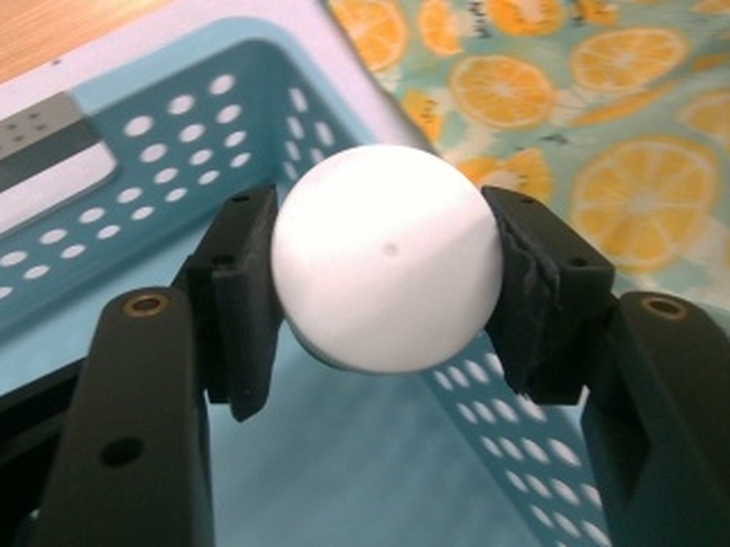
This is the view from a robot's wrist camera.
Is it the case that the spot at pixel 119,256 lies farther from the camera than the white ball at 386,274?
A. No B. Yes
B.
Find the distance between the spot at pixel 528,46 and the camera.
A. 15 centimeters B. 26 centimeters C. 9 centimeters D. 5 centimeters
B.
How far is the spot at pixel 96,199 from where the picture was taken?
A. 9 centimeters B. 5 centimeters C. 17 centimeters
C.
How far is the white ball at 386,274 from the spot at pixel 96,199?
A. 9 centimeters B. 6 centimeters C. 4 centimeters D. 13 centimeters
D.
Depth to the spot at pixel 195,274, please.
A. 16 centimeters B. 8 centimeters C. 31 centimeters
B.
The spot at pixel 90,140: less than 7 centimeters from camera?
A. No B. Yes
A.
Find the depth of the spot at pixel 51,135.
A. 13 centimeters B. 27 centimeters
A.
